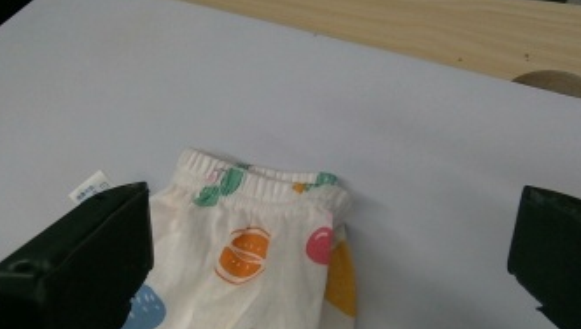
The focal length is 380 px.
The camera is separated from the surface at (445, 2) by 28.4 centimeters.
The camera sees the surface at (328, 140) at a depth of 21.1 centimeters.
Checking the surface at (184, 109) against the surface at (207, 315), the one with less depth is the surface at (207, 315).
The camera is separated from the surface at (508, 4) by 26.2 centimeters.
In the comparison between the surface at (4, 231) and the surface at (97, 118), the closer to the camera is the surface at (4, 231).
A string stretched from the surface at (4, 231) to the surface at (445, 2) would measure 34.6 centimeters.
